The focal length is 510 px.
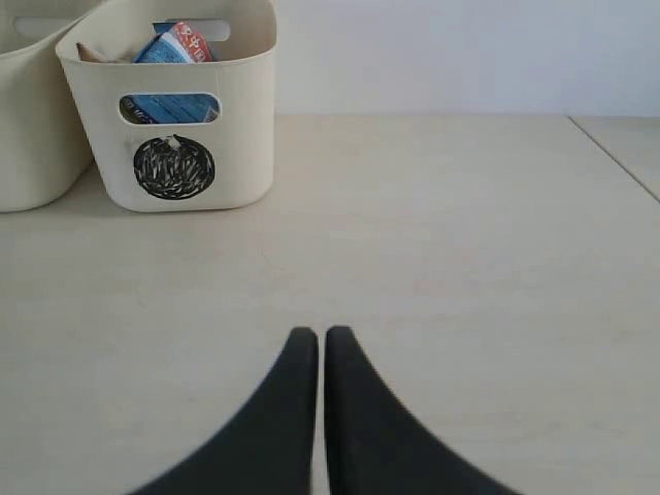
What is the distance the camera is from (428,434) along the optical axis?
7.5cm

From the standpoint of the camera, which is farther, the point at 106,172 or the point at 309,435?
the point at 106,172

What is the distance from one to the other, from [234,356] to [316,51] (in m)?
0.408

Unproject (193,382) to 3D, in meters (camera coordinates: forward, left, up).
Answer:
(0.320, 0.085, -0.098)

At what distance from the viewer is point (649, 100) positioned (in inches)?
25.86

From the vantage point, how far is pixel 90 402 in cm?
30.7

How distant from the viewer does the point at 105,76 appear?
38.2 centimetres

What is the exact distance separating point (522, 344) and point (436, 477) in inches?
12.42

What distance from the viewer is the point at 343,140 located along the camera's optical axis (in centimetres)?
60.9

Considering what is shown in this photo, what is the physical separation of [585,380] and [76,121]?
1.557 feet

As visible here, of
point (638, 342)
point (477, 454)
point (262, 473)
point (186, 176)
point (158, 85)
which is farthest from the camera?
point (186, 176)

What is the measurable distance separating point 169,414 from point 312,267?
0.158 meters

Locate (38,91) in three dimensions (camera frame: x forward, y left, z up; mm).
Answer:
(426, 241, 112)

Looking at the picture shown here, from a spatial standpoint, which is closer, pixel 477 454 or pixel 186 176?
pixel 477 454

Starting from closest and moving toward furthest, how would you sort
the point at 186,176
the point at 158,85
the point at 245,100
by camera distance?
the point at 158,85
the point at 245,100
the point at 186,176

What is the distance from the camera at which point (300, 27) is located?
59.6 cm

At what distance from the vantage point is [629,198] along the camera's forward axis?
20.02 inches

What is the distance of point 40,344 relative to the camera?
343mm

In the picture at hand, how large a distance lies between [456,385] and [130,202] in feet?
1.046

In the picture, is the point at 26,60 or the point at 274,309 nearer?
the point at 274,309

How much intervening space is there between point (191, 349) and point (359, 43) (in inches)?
16.59

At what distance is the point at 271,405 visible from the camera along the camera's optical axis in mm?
81

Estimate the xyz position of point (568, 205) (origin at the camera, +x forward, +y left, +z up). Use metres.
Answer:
(0.496, -0.233, 0.020)
